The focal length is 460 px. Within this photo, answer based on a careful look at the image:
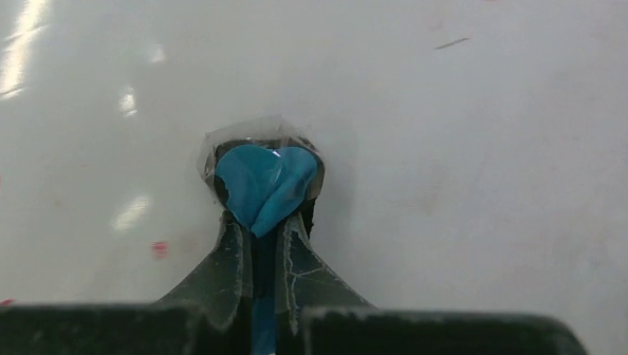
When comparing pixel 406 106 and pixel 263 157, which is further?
pixel 406 106

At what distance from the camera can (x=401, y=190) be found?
162 mm

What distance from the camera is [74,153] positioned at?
0.430ft

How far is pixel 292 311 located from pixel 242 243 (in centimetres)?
4.0

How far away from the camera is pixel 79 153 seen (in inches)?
5.17

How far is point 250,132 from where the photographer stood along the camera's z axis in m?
0.15

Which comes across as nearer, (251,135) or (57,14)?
(57,14)

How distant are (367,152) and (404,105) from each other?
0.067 ft

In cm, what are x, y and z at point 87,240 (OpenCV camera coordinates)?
(-7.3, 2.0, 14.1)

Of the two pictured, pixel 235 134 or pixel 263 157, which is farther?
pixel 235 134

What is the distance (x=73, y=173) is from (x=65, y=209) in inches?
0.50

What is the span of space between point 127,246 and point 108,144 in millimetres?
35

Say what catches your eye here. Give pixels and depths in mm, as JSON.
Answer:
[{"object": "blue wad", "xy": [266, 189], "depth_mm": 124}]

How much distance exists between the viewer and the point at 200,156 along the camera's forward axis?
0.14 meters

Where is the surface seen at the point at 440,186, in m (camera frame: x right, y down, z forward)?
(0.044, 0.003, 0.165)

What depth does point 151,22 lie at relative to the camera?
0.13m

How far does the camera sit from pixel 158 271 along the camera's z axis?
149mm

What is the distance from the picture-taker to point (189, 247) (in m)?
0.15
